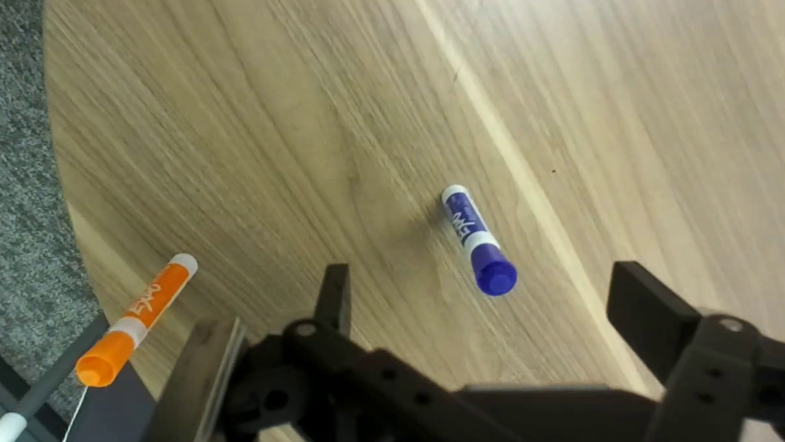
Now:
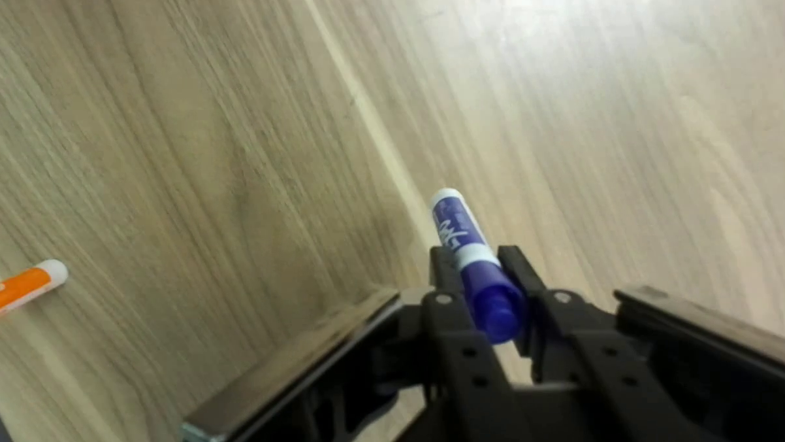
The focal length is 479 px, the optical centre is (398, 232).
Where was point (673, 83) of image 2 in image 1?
[779, 22]
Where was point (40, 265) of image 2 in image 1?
[174, 261]
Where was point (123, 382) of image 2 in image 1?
hidden
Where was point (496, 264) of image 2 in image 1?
on the gripper
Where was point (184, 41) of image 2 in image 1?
[287, 32]
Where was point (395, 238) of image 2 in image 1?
[500, 203]
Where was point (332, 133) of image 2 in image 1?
[437, 108]
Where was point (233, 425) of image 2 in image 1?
on the gripper
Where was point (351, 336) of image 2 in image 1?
on the gripper
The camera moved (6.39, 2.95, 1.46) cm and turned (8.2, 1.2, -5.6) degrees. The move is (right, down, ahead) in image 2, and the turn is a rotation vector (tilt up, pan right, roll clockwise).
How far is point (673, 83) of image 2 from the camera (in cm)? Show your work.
In image 1: (779, 22)
Lens distortion: small
Corrected for the turn = (779, 22) rotated by (-8.2, -1.2, 5.6) degrees = (761, 137)
Disparity in x = 761 - 673 = 88 px
Pixels from centre = 761 - 398 = 363 px
Depth = (focal length × move right - pixels from centre × move ahead) / disparity = (479 × 6.39 - 363 × 1.46) / 88 = (3060.81 - 529.98) / 88 = 2530.83 / 88 = 28.8 cm
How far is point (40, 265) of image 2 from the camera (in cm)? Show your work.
In image 1: (174, 261)
Lens distortion: small
Corrected for the turn = (174, 261) rotated by (-8.2, -1.2, 5.6) degrees = (153, 308)
Disparity in x = 153 - 40 = 113 px
Pixels from centre = 153 - 398 = -245 px
Depth = (focal length × move right - pixels from centre × move ahead) / disparity = (479 × 6.39 - (-245) × 1.46) / 113 = (3060.81 - (-357.7)) / 113 = 3418.51 / 113 = 30.3 cm
